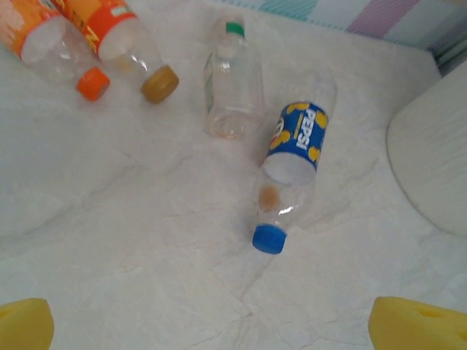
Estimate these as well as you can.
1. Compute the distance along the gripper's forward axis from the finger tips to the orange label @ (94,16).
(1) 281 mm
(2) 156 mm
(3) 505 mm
(1)
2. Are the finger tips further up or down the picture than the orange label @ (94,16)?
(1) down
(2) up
(1)
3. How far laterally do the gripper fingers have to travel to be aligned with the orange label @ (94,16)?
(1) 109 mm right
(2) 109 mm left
(2)
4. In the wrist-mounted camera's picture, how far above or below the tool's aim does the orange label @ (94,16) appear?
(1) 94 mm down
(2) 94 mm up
(2)
